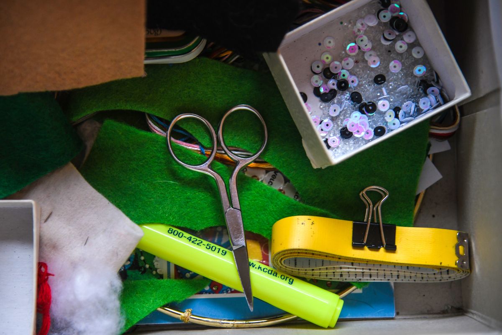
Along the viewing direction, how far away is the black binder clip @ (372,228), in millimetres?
approx. 313 mm

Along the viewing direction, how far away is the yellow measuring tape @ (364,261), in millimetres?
approx. 316 mm

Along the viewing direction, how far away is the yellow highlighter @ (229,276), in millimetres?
approx. 315 mm

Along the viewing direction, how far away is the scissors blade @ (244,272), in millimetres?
approx. 311 mm

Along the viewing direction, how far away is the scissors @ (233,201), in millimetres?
approx. 312 mm

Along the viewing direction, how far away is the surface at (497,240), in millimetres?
approx. 304 mm

